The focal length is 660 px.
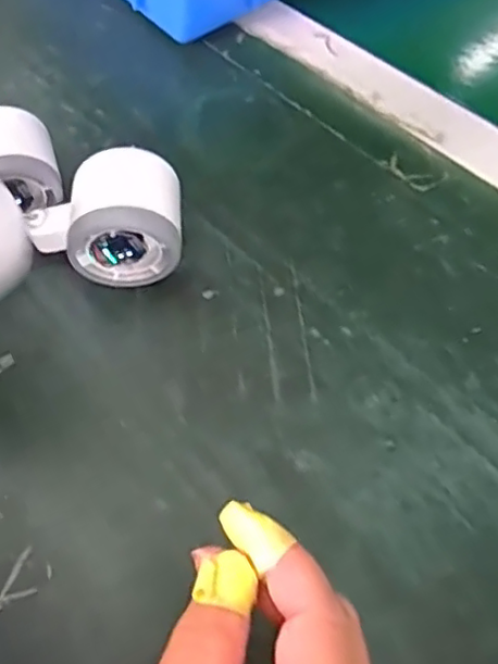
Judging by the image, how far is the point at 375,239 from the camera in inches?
15.31

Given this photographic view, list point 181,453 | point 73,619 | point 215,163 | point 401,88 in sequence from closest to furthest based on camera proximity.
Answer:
point 73,619 → point 181,453 → point 215,163 → point 401,88

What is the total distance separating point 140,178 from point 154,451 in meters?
0.139

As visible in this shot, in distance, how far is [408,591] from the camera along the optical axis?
1.000ft

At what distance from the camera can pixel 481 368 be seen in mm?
360

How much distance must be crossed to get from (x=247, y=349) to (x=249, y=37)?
24.0cm

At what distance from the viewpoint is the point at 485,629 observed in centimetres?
30.3

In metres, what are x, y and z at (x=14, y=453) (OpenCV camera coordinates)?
(-0.114, 0.059, 0.308)

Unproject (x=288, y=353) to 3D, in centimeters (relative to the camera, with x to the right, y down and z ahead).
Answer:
(1.6, 1.0, 35.0)

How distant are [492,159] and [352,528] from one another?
0.236 meters

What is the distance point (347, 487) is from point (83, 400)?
0.422 feet

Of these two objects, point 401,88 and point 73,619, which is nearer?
point 73,619

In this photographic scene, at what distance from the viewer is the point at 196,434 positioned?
32.2 cm

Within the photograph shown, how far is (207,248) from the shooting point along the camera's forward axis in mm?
373

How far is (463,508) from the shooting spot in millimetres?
325

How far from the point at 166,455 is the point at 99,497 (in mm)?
37

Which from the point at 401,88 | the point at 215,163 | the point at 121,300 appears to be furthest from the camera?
the point at 401,88

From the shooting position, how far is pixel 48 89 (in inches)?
16.43

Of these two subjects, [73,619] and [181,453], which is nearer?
[73,619]

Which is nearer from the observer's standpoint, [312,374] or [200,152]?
[312,374]

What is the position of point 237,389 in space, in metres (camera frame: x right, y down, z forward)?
(-0.009, 0.027, 0.337)

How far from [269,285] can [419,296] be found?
0.077 metres

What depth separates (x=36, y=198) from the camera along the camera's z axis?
13.62 inches
